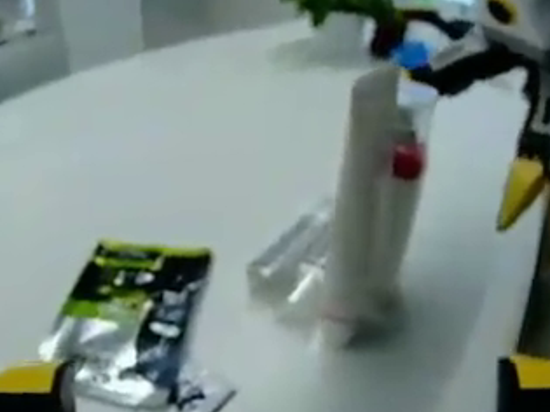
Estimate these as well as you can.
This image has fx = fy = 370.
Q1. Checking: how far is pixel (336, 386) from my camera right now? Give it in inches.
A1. around 8.7 in

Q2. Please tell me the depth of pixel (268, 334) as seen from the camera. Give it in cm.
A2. around 25.9 cm

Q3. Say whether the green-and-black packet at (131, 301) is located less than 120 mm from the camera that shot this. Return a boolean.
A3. false

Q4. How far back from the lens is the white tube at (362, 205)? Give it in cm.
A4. around 17.3 cm

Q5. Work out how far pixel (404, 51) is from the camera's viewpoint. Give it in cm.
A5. around 86.3 cm

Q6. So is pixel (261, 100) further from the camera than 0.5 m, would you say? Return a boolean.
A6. true

